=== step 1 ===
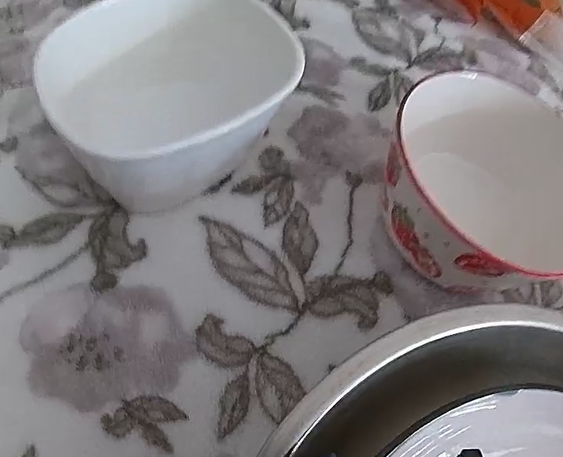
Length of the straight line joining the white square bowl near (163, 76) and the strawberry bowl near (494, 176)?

198 mm or so.

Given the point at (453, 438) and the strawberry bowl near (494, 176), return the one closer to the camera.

The point at (453, 438), I think.

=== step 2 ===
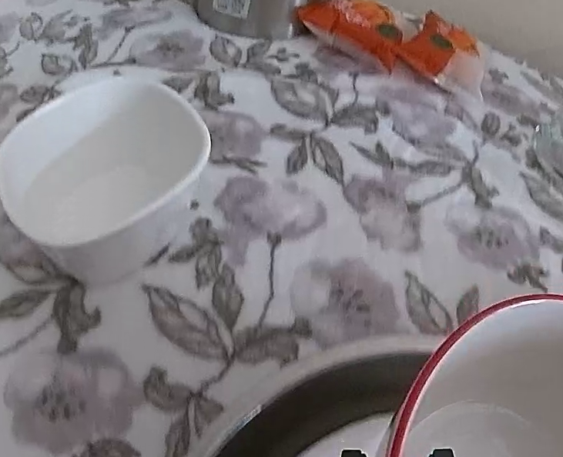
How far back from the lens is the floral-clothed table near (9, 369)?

Maybe 219 mm.

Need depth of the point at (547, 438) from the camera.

Maybe 133 mm.

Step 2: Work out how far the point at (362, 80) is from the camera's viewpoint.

The depth is 387 mm.

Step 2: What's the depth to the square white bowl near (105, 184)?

It's about 289 mm away.

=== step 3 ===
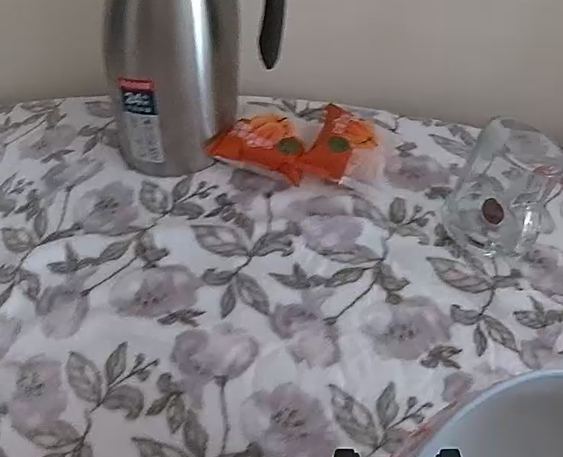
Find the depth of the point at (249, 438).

The point at (249, 438) sits about 312 mm away.

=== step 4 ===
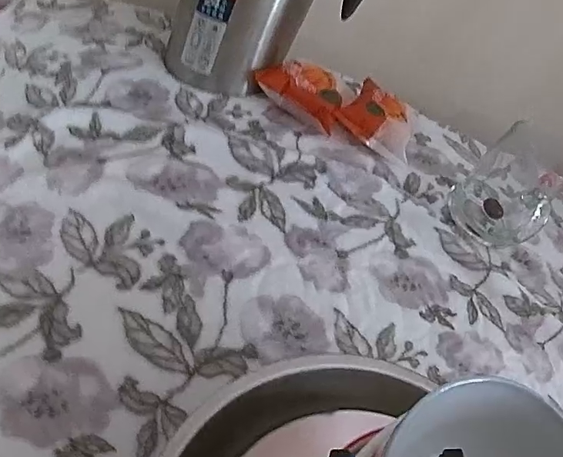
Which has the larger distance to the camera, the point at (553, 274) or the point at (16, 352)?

It would be the point at (553, 274).

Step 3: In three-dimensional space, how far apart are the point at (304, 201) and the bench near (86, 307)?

Best guess: 217 mm.

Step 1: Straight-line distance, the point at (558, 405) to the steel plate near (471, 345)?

My estimate is 45 mm.

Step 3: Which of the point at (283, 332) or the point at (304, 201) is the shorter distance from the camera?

the point at (283, 332)

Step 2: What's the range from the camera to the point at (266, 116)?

342 mm, roughly.

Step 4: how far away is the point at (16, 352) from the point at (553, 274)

~506 mm

